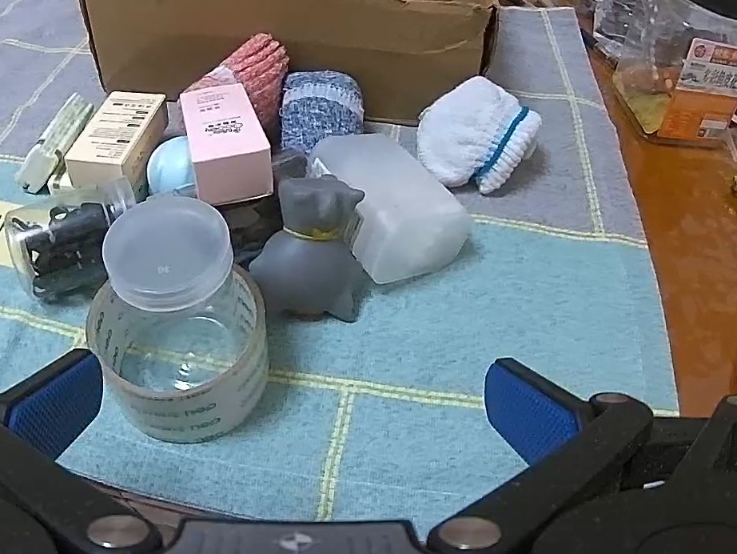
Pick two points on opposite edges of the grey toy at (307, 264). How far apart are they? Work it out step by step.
Physical span ≈ 7.1 cm
Opposite edges: (301, 314), (318, 178)
Apparent span = √((318 − 301)² + (314 − 178)²) = 137 px
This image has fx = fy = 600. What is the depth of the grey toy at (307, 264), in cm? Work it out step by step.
Distance = focal length × physical span / apparent span = 600 × 7.1 / 137 = 31.1 cm
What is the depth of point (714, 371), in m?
0.279
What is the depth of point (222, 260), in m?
0.230
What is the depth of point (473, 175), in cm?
37.8
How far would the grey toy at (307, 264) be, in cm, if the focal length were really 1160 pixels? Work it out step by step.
Distance = focal length × physical span / apparent span = 1160 × 7.1 / 137 = 60.1 cm
